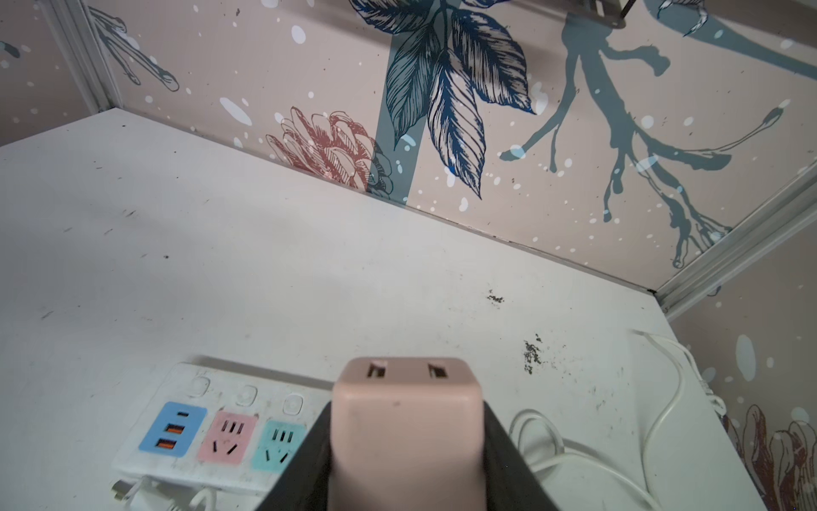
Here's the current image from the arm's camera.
Input: The blue socket block seen at x=171, y=433 — how wide is it in reality? In cm, please. Use a full sentence.
Output: From the image, the width of the blue socket block seen at x=171, y=433 is estimated at 3.5 cm.
